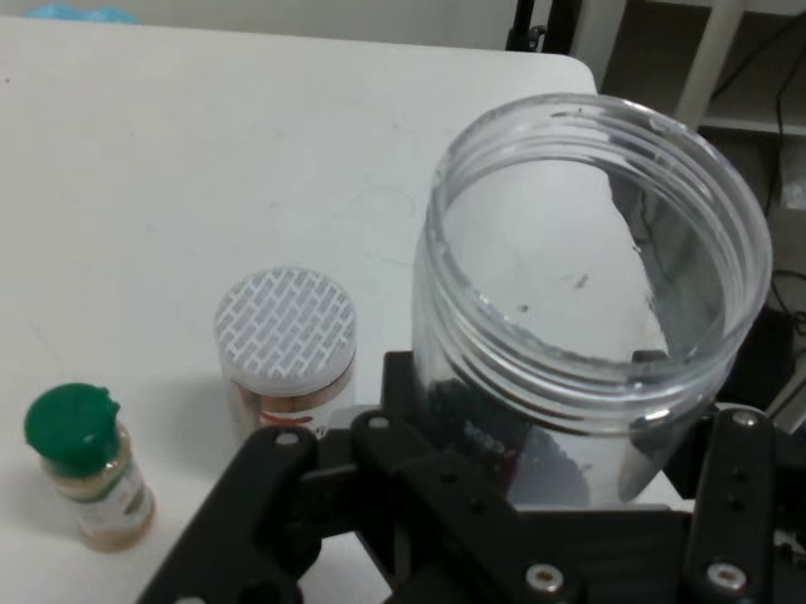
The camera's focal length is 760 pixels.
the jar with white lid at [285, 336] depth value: 34 centimeters
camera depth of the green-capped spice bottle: 32 centimeters
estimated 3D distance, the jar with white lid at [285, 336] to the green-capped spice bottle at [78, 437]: 9 centimeters
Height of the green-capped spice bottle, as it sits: 10 centimeters
